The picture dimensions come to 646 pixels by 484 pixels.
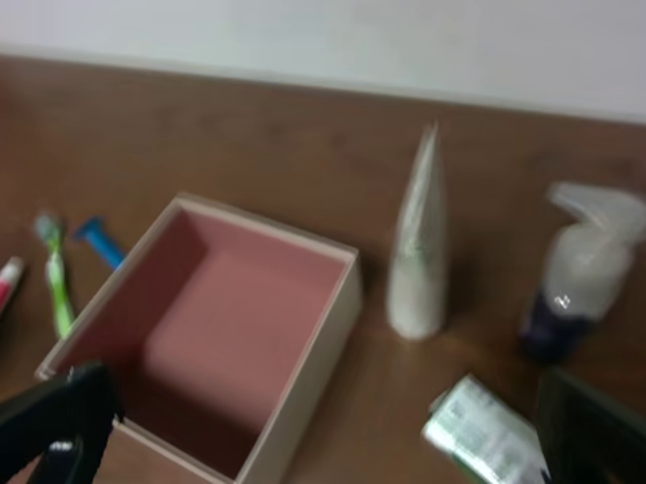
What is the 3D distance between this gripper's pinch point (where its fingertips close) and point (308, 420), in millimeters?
300

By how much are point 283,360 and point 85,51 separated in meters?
0.699

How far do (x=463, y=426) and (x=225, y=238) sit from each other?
0.906 ft

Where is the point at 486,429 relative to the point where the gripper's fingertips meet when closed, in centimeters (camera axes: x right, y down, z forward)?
(12.4, 10.6, 23.2)

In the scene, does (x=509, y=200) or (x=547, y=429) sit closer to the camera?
(x=547, y=429)

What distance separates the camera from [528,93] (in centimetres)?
53.4

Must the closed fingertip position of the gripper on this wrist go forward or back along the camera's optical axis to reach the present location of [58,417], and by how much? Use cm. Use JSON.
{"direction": "back", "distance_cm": 1.7}

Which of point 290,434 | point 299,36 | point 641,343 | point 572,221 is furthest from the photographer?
point 299,36

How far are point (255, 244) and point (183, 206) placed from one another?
0.079 meters

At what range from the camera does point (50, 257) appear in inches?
20.62

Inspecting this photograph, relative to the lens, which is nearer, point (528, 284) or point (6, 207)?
point (528, 284)

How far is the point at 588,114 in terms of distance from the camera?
529 mm

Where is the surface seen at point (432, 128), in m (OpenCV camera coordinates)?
(0.140, -0.146, 0.559)

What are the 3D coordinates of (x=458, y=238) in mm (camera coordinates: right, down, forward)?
(141, -4, 459)

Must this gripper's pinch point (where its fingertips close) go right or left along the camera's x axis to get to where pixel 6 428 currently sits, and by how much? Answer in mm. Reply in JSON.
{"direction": "left", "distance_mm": 50}

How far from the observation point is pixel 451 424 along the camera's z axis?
13.09 inches

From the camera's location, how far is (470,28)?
494 millimetres

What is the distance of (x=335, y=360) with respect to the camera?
15.61 inches

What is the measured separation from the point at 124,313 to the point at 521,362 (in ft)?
1.176

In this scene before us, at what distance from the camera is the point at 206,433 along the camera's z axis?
0.379 m

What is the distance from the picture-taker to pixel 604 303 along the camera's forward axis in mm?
295

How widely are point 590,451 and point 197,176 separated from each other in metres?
0.551

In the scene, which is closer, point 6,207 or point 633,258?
point 633,258

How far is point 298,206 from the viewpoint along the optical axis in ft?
1.693

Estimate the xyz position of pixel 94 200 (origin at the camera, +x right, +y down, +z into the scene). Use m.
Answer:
(-0.302, -0.054, 0.572)

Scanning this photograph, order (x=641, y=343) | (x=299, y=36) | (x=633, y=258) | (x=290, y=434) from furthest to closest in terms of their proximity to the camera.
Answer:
(x=299, y=36)
(x=633, y=258)
(x=641, y=343)
(x=290, y=434)

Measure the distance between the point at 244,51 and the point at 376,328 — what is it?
18.02 inches
